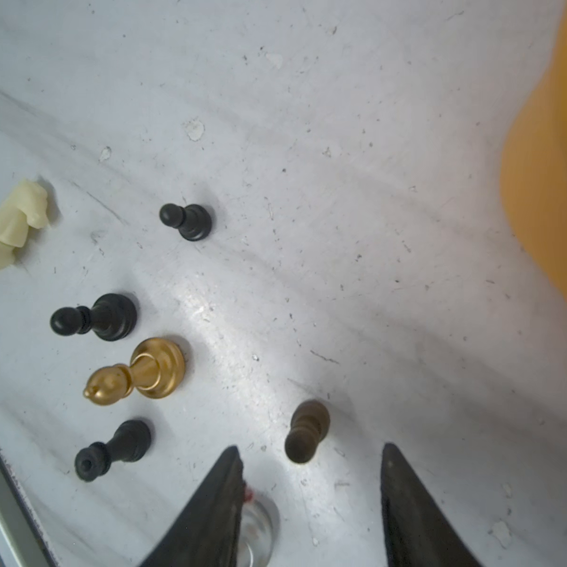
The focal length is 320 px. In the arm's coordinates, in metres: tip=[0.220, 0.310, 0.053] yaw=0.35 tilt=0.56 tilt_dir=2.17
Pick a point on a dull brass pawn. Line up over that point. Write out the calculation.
Dull brass pawn: at (305, 433)
Going straight down, the gripper lands at: (317, 439)
Offset right in the picture ≈ -0.003 m
Offset up in the picture ≈ 0.002 m
Picture right, in the arm's axes = (cos(yaw), sin(yaw)) = (cos(0.35), sin(0.35)) = (0.939, 0.343)
Picture up, in the arm's axes = (-sin(yaw), cos(yaw)) = (-0.343, 0.939)
Move = offset right * picture right + offset up * picture up = -0.003 * (0.939, 0.343) + 0.002 * (-0.343, 0.939) = (-0.004, 0.001) m
New position = tip + move = (0.220, 0.310) + (-0.004, 0.001) = (0.216, 0.311) m
Length of the move = sqrt((-0.004)^2 + 0.001^2) = 0.004 m
Lined up already (within 0.02 m)? 0.004 < 0.02, so yes
